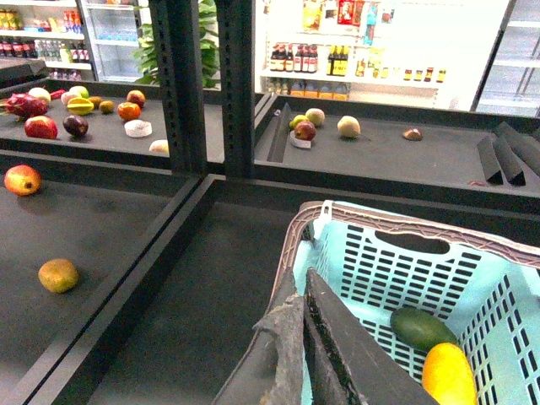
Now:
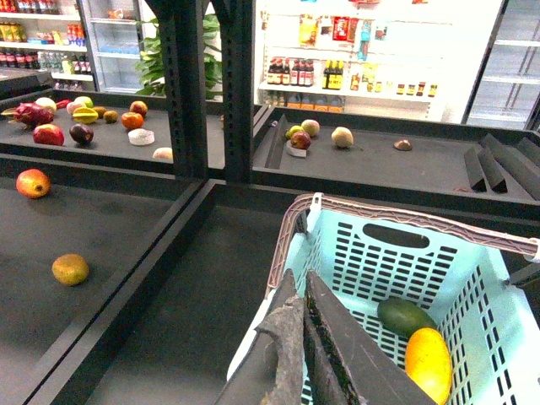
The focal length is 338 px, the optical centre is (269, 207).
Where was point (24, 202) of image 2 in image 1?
[12, 200]
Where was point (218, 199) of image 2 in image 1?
[217, 196]
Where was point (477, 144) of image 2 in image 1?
[491, 133]
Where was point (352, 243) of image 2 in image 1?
[363, 247]
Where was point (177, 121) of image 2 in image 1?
[172, 112]
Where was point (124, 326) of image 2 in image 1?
[114, 341]
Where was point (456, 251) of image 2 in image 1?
[479, 257]
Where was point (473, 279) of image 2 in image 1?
[500, 290]
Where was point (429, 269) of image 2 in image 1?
[448, 277]
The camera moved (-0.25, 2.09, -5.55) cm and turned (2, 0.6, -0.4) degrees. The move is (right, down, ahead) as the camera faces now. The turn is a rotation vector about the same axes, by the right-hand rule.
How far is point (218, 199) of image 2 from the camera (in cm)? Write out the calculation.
In image 1: (217, 196)
Lens distortion: small
Corrected for the turn = (217, 196) rotated by (-2, -0.6, 0.4) degrees = (213, 207)
Shift in y = 207 - 199 = 8 px, too small to triangulate
Depth: about 94.6 cm
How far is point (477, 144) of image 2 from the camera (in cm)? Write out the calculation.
In image 1: (491, 133)
Lens distortion: small
Corrected for the turn = (491, 133) rotated by (-2, -0.6, 0.4) degrees = (485, 147)
Shift in x = 485 - 477 = 8 px, too small to triangulate
Depth: about 149.9 cm
